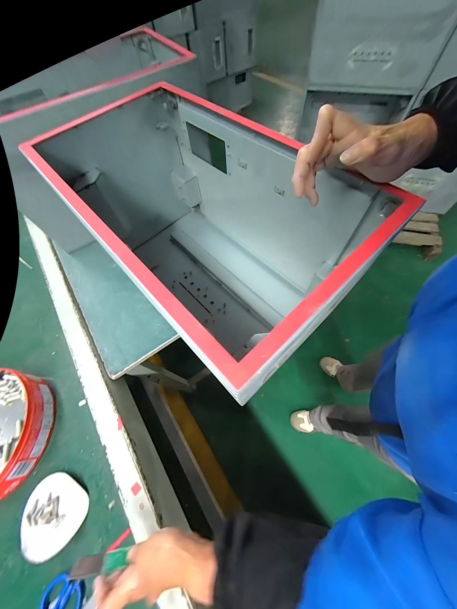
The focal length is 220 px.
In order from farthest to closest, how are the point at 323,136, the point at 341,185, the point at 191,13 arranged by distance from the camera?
the point at 191,13
the point at 341,185
the point at 323,136

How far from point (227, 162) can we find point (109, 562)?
666 mm

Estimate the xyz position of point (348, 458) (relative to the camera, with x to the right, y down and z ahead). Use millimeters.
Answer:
(532, 683, 966)

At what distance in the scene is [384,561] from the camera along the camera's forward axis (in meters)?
0.158

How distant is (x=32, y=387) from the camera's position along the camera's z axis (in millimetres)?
453

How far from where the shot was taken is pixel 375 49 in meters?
1.022

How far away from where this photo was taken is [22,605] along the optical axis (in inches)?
13.45

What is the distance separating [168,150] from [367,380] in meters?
1.022

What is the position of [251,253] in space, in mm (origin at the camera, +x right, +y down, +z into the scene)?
(64, -141, 605)

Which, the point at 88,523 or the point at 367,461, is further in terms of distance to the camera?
the point at 367,461

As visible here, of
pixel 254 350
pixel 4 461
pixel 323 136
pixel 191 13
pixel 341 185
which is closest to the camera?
pixel 254 350

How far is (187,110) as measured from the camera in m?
0.424

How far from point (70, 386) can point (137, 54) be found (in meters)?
0.887

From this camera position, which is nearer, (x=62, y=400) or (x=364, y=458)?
(x=62, y=400)

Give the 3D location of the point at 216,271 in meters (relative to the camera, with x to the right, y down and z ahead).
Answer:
(-0.033, -0.089, 0.583)

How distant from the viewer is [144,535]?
0.360 metres

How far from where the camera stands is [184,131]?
1.550ft

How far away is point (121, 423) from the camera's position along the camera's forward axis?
1.449 ft

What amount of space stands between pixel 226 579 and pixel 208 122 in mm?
650

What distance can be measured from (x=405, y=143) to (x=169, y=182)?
0.552 metres

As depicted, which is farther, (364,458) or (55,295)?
(364,458)

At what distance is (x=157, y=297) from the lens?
0.219 metres

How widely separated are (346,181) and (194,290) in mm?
397
